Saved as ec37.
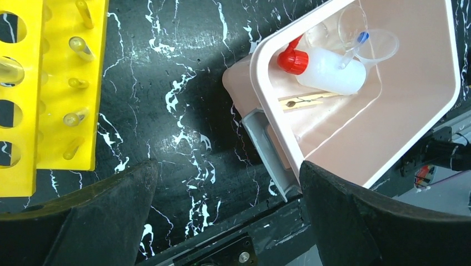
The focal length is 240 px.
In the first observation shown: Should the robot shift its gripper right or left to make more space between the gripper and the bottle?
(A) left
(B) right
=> (A) left
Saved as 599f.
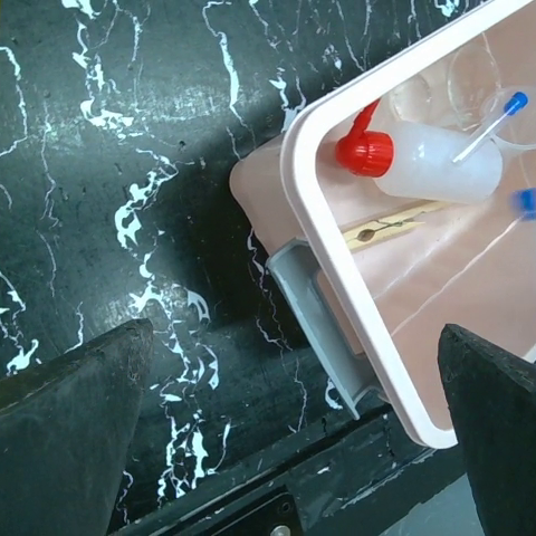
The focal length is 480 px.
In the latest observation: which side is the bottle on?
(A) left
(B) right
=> (B) right
